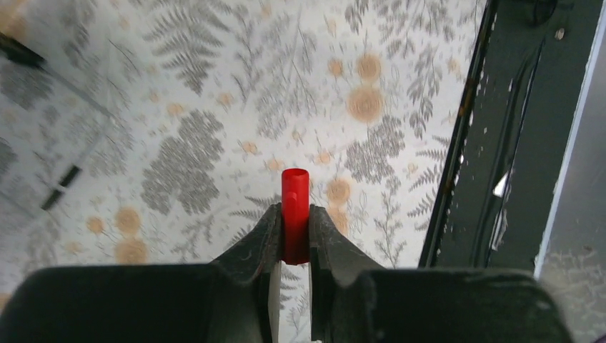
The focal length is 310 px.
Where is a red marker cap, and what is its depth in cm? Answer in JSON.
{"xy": [295, 176], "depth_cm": 11.7}
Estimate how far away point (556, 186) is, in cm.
36.3
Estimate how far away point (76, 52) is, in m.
0.346
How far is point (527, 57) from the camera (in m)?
0.355
